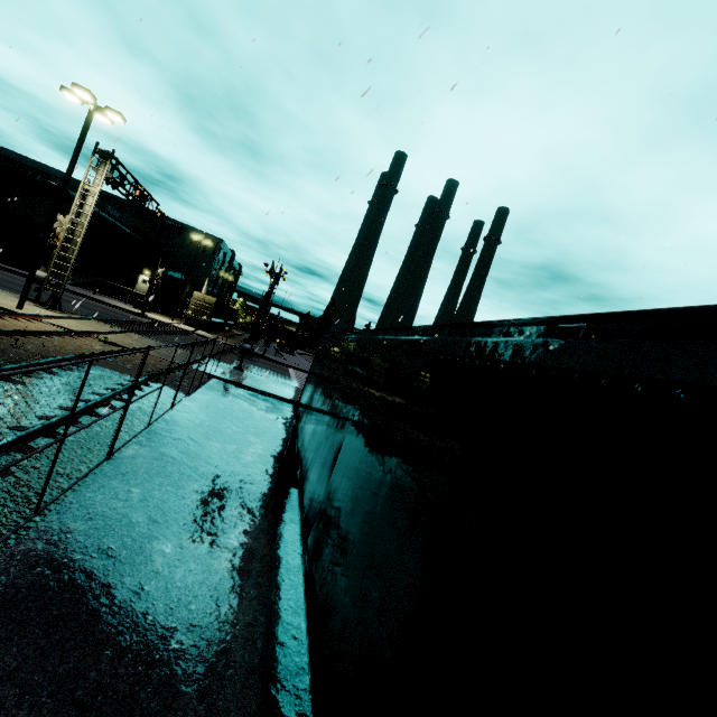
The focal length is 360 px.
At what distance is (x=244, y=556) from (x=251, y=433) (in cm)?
670

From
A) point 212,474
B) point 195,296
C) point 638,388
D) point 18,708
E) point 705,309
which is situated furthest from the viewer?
point 195,296

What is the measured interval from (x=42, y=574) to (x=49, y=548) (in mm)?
423

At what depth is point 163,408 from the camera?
33.3 feet

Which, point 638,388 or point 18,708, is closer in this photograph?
point 638,388

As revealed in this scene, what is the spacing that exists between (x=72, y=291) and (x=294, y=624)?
4007 centimetres

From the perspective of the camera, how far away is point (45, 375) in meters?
9.08

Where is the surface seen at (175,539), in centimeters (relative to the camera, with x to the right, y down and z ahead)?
(-277, 274, 543)

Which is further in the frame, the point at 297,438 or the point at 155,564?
the point at 297,438

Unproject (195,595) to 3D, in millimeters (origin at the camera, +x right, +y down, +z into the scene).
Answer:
(-2103, 3057, 4625)

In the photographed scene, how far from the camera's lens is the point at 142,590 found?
4.29m

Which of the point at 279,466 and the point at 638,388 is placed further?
the point at 279,466

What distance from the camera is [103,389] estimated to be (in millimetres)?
9680

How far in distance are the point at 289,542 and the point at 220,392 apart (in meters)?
9.67

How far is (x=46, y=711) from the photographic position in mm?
2883

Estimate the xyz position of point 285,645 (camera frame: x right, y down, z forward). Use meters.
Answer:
(-0.89, 3.50, 4.36)

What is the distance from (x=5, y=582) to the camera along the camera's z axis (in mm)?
3543

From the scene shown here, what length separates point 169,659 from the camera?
146 inches

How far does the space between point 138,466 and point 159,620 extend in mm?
3267

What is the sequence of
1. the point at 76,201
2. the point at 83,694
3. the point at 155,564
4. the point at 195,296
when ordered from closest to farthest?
the point at 83,694 → the point at 155,564 → the point at 76,201 → the point at 195,296

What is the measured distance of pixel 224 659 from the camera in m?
3.92

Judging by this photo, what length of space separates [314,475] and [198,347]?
24.5m

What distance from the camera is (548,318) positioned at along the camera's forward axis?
5.17ft
